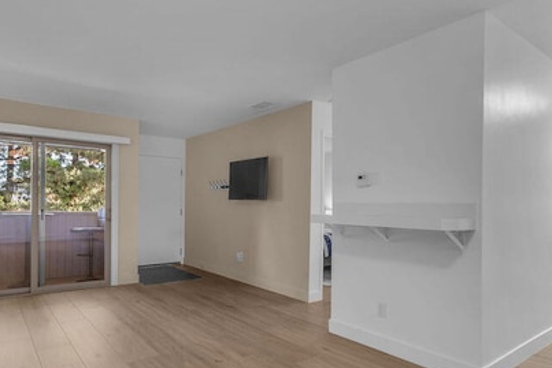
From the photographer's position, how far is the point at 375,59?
10.6ft

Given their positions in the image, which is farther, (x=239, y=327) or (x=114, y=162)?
(x=114, y=162)

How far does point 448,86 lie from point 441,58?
0.76 feet

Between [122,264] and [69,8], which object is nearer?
[69,8]

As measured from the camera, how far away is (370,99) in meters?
3.25

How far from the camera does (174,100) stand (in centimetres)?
490

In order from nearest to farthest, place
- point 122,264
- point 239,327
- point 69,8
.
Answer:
point 69,8
point 239,327
point 122,264

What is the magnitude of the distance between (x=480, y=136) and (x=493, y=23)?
0.78m

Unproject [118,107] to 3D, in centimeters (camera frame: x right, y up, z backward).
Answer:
(-198, 95, -523)

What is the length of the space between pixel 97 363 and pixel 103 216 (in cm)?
300

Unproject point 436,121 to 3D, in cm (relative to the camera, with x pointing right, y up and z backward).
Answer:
(114, 44, -274)

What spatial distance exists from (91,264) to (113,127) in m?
1.89

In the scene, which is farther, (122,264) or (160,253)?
(160,253)

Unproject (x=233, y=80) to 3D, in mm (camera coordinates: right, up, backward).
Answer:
(-412, 1030, -4070)

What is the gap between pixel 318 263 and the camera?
15.3ft

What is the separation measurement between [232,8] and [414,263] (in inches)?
85.1

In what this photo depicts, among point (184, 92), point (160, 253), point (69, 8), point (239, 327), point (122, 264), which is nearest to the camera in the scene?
point (69, 8)

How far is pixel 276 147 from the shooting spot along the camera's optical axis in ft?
17.3

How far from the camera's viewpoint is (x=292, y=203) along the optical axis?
4.92m

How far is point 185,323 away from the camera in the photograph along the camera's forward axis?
3792 millimetres

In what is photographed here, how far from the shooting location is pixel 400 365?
273 cm

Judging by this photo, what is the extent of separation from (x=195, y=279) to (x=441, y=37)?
4.67 meters

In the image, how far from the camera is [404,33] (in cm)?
289
